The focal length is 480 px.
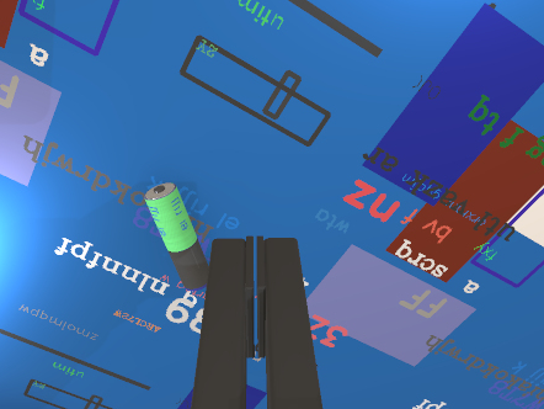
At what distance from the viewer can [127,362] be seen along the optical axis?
0.864 feet

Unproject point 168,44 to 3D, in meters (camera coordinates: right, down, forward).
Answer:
(-0.039, -0.059, 0.182)

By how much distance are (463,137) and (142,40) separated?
5.18 inches

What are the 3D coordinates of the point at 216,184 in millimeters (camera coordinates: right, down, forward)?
(-24, -9, 210)

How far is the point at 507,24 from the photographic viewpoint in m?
0.179

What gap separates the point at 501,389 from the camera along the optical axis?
273mm

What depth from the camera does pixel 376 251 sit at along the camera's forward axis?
0.227 m

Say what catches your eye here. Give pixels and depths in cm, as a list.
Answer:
- battery (179, 235): 20.6 cm

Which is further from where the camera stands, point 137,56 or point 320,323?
point 320,323

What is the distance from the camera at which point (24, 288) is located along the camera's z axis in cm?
23.8

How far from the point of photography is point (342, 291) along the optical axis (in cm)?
23.9

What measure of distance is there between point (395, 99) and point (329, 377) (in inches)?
6.24

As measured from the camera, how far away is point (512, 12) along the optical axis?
177 millimetres

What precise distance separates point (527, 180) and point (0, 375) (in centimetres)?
29.0

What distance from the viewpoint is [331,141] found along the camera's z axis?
7.89 inches

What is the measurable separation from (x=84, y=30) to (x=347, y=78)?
0.327 ft
